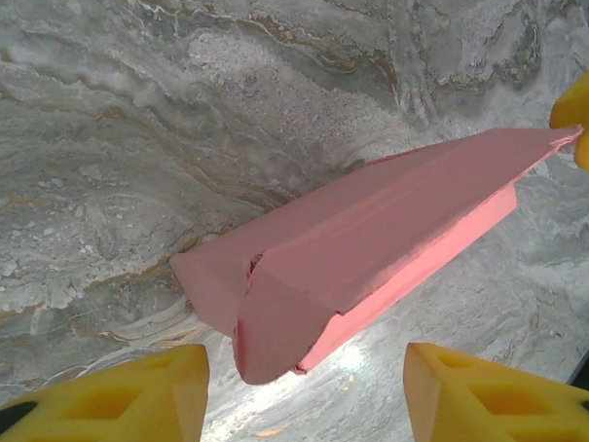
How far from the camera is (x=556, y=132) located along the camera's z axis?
166mm

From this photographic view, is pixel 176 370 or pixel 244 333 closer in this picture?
pixel 176 370

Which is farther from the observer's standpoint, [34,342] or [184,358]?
[34,342]

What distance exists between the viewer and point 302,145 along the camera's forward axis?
0.844ft

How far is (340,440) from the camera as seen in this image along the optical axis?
0.247 m

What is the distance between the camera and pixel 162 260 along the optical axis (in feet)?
0.676

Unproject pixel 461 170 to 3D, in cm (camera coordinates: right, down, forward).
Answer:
(7.0, -2.1, 15.8)

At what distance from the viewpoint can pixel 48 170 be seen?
0.185m

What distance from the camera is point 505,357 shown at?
33.8 centimetres

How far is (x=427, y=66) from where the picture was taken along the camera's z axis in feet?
1.078

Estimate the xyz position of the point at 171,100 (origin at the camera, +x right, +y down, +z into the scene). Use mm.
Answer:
(-70, -68, 218)

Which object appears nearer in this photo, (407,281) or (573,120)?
(407,281)

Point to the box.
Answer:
(374, 251)

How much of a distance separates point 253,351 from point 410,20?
0.318m

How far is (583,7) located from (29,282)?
0.666 meters

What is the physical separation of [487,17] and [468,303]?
11.34 inches

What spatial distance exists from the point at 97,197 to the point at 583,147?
9.15 inches

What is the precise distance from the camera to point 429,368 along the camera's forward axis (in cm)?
7.4
